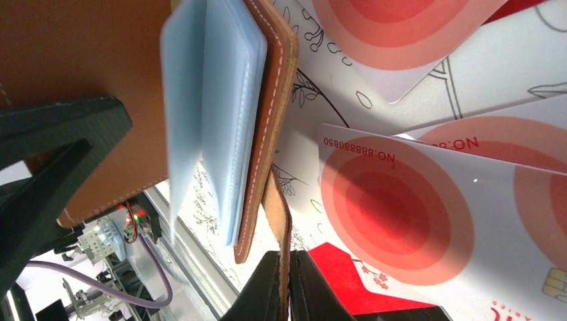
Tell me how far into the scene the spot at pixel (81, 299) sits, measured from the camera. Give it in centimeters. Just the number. 287.7
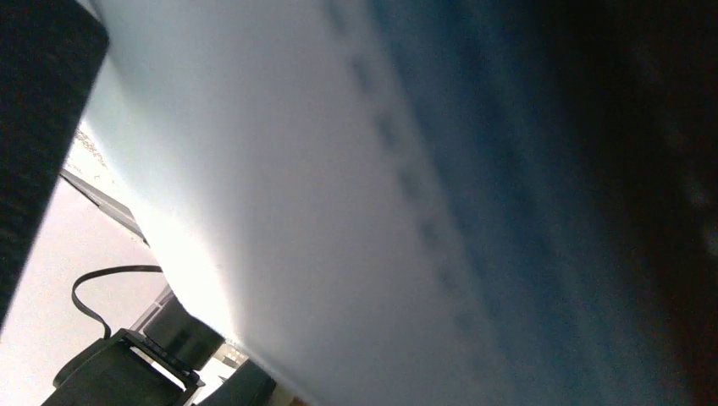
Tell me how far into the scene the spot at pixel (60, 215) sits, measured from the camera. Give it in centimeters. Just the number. 48.3
